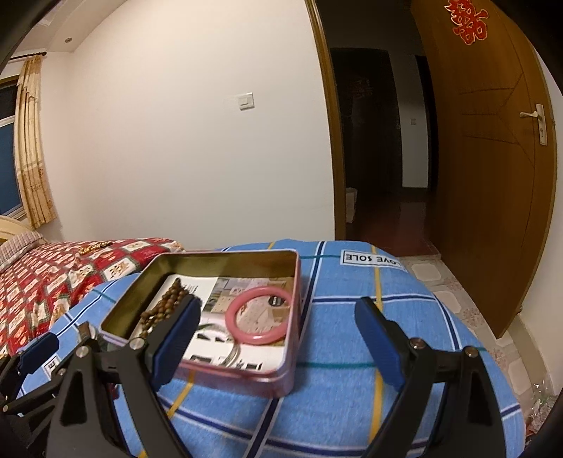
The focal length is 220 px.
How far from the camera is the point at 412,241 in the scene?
1484mm

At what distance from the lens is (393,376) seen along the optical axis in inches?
2.39

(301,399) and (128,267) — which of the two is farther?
(128,267)

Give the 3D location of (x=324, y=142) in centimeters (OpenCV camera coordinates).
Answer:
(26.6, -52.7, 105.0)

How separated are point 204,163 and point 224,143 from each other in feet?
0.579

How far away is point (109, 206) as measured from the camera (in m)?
1.481

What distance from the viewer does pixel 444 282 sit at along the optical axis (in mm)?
973

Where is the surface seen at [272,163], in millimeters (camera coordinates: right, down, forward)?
(-11, -429, 1151)

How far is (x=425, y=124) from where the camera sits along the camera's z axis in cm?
197.8

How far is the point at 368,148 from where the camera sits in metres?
2.299

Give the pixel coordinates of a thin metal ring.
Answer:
[234, 354]

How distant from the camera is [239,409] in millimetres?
128

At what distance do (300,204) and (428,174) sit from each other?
90.68 inches

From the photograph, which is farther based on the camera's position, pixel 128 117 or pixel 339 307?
pixel 128 117

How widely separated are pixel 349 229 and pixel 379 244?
0.368m

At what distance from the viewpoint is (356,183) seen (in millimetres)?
2514

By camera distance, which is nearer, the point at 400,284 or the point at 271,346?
the point at 271,346

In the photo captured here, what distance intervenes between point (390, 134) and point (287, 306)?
2780mm
